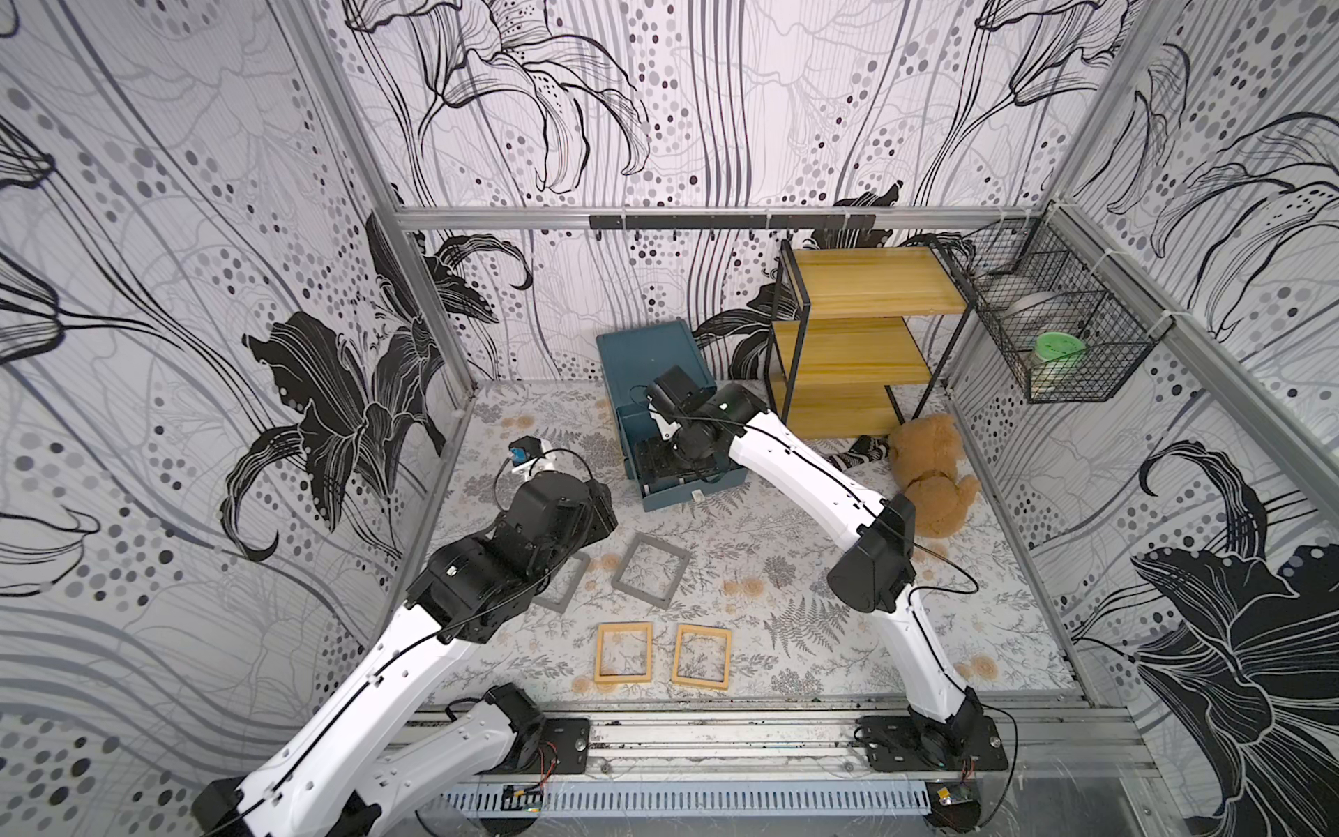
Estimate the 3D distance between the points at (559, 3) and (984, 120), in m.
0.683
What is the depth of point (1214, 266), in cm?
65.7
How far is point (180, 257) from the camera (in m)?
0.556
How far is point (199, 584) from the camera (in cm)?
59.2
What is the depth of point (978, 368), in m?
1.181
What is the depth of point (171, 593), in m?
0.560
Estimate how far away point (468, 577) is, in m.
0.436
